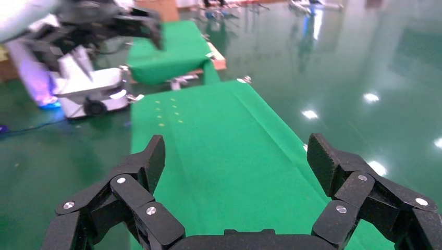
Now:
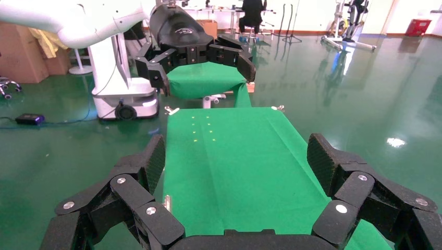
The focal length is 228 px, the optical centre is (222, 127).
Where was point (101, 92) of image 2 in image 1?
[64, 91]
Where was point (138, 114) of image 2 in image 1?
[108, 108]
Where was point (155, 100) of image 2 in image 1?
[124, 90]
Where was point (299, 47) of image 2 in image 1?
[268, 16]
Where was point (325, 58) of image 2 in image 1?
[295, 24]
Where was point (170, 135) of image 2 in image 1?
[135, 123]
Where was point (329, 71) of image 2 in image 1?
[300, 37]
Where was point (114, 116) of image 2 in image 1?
[83, 114]
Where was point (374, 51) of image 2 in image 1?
[342, 11]
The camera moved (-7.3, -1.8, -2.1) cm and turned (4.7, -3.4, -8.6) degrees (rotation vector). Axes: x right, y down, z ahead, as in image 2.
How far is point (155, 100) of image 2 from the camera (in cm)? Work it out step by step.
Same point in image 1: (124, 90)
Lens distortion: small
With the camera's turn undone = (124, 90) rotated by (-4.7, 3.4, 8.6) degrees = (146, 97)
Parallax in x = 146 − 155 = -9 px, too small to triangulate
Depth ≈ 183.3 cm
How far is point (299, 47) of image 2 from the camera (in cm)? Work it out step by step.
Same point in image 1: (268, 16)
Lens distortion: small
With the camera's turn undone = (268, 16) rotated by (-4.7, 3.4, 8.6) degrees = (295, 46)
Parallax in x = 295 − 299 = -4 px, too small to triangulate
Depth ≈ 375.0 cm
